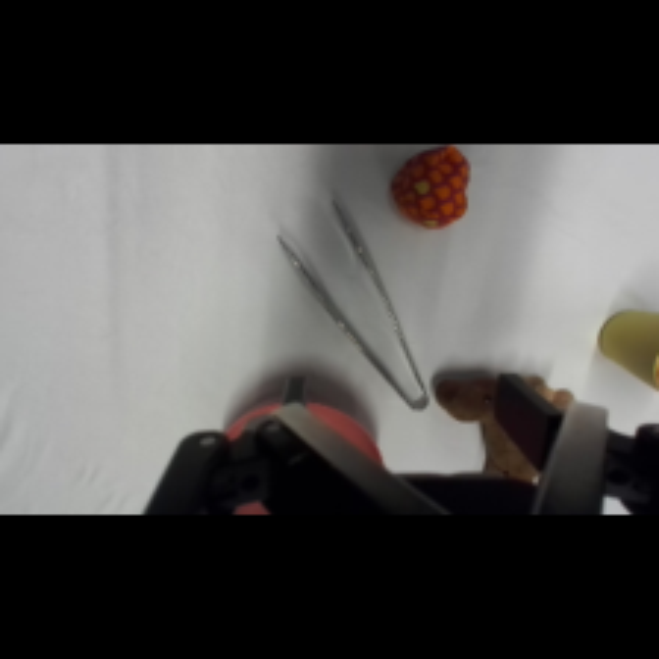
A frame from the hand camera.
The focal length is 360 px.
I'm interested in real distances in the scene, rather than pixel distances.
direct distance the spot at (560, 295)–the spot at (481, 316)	8.6 centimeters
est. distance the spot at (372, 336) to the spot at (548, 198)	22.1 centimeters
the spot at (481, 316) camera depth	37.9 centimeters
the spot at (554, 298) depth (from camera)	37.7 centimeters
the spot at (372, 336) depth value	38.1 centimeters
